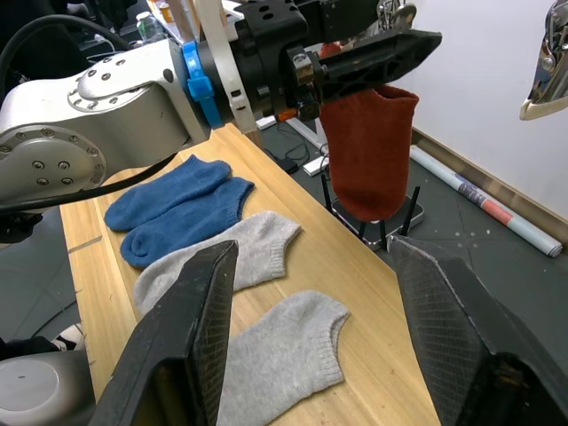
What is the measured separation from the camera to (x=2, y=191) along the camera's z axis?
0.622ft

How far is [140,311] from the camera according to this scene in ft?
1.292

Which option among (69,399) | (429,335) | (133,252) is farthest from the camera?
(133,252)

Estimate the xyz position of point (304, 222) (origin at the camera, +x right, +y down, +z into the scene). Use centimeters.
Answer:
(2.5, 1.1, 43.0)

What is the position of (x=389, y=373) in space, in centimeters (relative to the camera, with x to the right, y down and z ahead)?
(9.0, 13.7, 29.7)

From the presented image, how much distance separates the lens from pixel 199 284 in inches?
2.88

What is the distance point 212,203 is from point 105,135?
0.298 meters

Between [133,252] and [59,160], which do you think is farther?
[133,252]

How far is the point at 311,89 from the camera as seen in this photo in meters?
0.195

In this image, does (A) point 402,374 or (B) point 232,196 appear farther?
(B) point 232,196

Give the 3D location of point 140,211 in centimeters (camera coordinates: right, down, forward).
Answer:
(-20.6, -0.3, 49.5)

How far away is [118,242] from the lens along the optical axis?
48.0cm

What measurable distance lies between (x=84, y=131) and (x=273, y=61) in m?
0.106

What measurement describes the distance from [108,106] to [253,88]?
7.6cm

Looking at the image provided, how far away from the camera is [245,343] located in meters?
0.334

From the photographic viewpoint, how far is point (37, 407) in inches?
13.64

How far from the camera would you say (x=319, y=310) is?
34.2 cm

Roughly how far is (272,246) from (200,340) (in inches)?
13.39

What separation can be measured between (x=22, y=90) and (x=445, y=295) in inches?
8.93

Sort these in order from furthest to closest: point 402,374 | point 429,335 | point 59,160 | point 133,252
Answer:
1. point 133,252
2. point 402,374
3. point 59,160
4. point 429,335

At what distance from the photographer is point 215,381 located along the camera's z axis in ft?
0.242

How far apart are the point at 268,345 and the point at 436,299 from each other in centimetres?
28.0

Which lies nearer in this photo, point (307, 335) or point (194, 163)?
point (307, 335)
